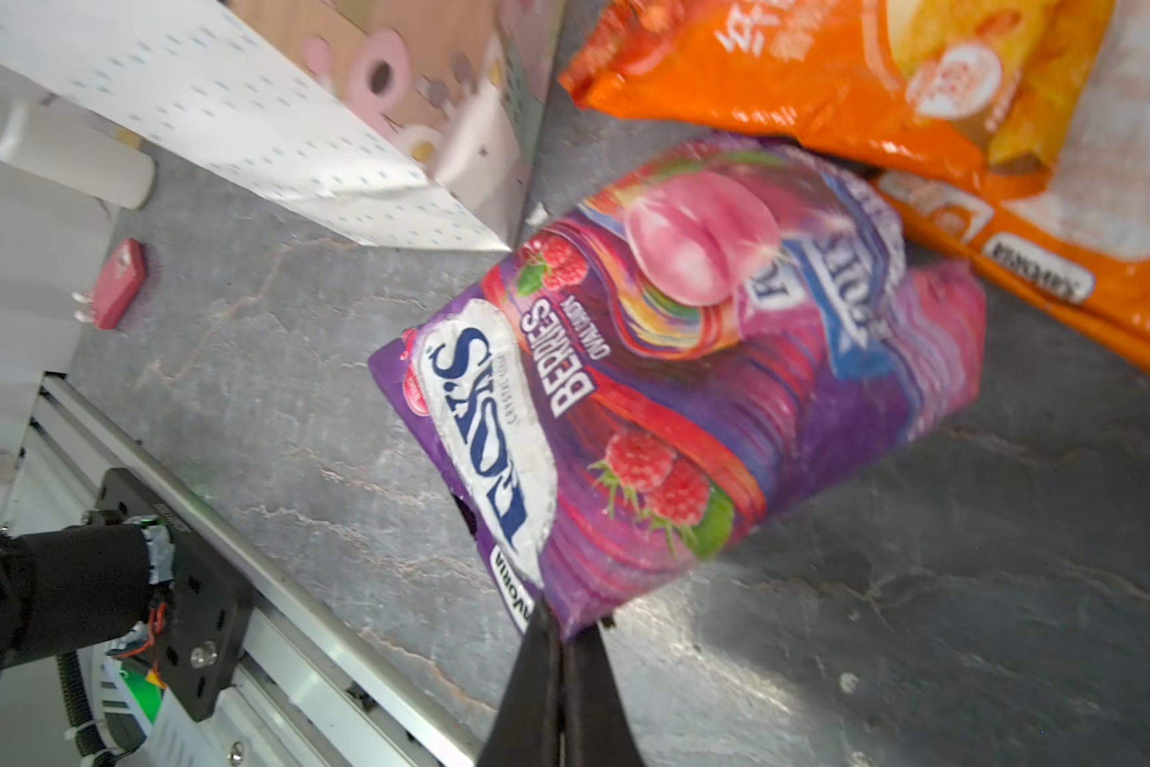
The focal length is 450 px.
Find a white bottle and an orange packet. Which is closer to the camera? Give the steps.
White bottle: pixel (47, 145), depth ≈ 36.5 cm
Orange packet: pixel (921, 72), depth ≈ 12.0 cm
Depths: 12.0 < 36.5
Closer to the camera: orange packet
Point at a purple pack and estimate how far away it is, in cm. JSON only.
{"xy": [635, 373], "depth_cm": 9.4}
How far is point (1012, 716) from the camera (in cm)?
11.6
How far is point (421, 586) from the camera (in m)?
0.21
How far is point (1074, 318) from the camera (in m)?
0.10
